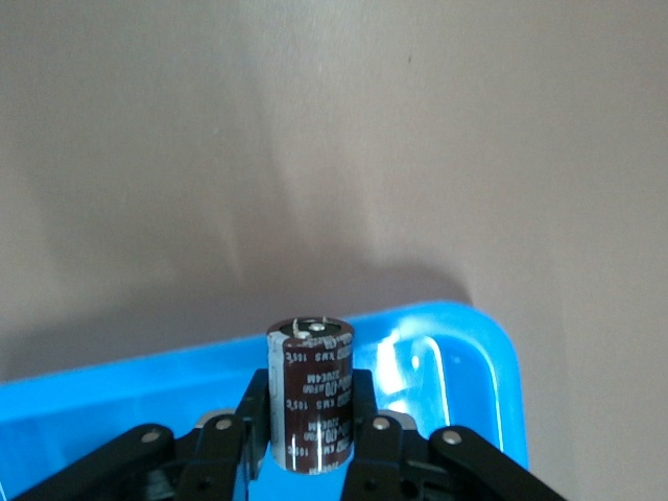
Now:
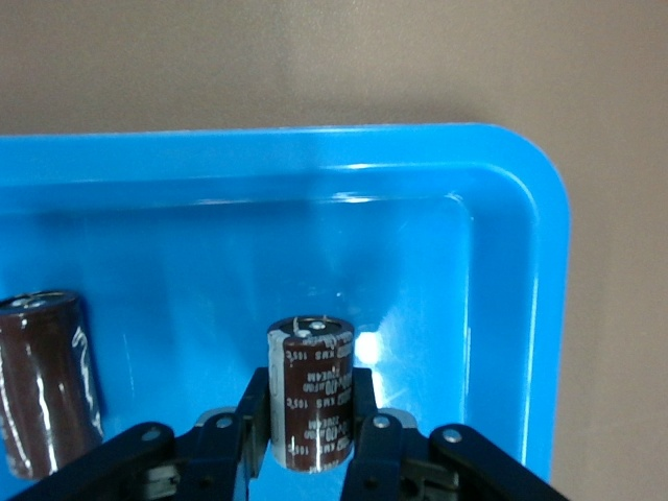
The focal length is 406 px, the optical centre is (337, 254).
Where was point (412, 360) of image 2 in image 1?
hidden
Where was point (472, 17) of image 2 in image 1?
[422, 197]
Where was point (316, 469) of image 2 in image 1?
moved
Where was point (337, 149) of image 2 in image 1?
hidden
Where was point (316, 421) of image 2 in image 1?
moved
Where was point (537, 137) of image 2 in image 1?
[493, 281]
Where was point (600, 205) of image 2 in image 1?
[558, 325]
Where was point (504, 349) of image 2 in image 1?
hidden
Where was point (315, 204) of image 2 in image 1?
hidden
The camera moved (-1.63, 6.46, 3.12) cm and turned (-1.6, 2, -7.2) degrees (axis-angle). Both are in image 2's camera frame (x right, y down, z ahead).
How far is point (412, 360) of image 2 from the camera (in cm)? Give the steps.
In image 1: hidden, so can't triangulate
Depth by eye ≈ 17.7 cm
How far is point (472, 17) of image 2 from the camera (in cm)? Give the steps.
In image 1: (422, 197)
Lens distortion: small
Without the rotation = (422, 197) rotated by (1.6, -2, 7.2) degrees = (415, 196)
Shift in y = 196 - 17 = 179 px
Pixels from centre = 196 - 254 = -58 px
Depth = (focal length × move down - pixels from centre × move ahead) / shift = (406 × 6.46 - (-58) × 3.12) / 179 = (2622.76 - (-180.96)) / 179 = 2803.72 / 179 = 15.7 cm
